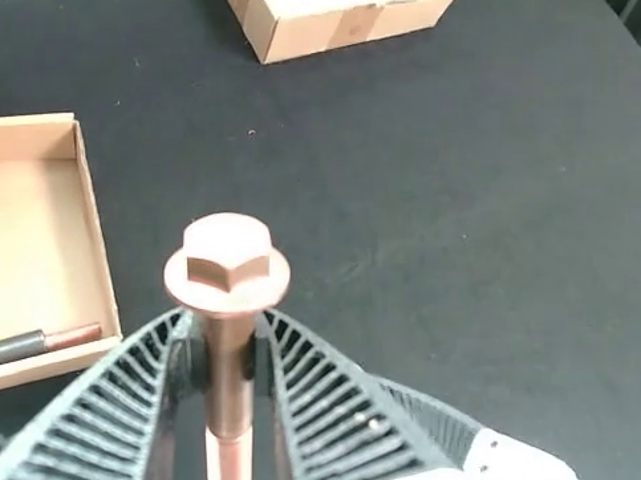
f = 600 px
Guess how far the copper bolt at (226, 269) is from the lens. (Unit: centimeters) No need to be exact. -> 11 cm
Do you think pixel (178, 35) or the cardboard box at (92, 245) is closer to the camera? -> the cardboard box at (92, 245)
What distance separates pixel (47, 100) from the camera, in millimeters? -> 425 mm
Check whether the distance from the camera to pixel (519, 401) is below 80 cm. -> yes
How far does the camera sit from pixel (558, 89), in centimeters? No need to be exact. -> 59 cm
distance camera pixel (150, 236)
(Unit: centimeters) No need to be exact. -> 40 cm
